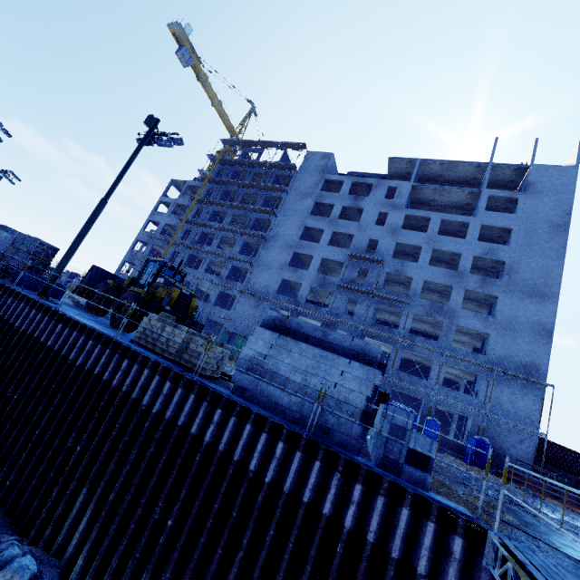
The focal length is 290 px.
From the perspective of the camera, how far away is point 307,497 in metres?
6.68

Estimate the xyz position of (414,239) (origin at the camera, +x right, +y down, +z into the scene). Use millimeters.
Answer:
(14435, -5826, 33594)

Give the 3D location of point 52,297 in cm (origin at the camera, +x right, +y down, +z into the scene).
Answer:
(-1397, 45, 1703)

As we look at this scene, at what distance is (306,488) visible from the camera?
6.74m

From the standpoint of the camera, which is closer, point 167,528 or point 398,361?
point 167,528

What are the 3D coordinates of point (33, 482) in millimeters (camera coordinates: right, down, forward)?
(-8015, 6008, 9047)

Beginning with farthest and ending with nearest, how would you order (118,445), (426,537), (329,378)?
(118,445) → (329,378) → (426,537)

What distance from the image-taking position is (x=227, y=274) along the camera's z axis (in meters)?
40.0

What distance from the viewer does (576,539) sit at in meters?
3.36

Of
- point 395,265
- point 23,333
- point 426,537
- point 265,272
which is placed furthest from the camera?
point 265,272

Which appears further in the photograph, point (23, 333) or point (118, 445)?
point (23, 333)

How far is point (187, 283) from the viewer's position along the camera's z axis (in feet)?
148

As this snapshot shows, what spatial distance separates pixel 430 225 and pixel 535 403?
784 inches

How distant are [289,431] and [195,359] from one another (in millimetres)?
4475

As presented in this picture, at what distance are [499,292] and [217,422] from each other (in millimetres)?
31077

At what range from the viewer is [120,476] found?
836cm

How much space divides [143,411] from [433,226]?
113 feet

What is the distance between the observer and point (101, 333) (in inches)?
431

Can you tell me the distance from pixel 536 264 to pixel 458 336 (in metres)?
10.5

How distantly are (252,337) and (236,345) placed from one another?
26.2 m

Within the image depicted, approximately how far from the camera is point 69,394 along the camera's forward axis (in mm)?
10109

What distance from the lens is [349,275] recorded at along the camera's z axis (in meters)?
34.4

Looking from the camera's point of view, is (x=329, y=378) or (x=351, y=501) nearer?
(x=351, y=501)
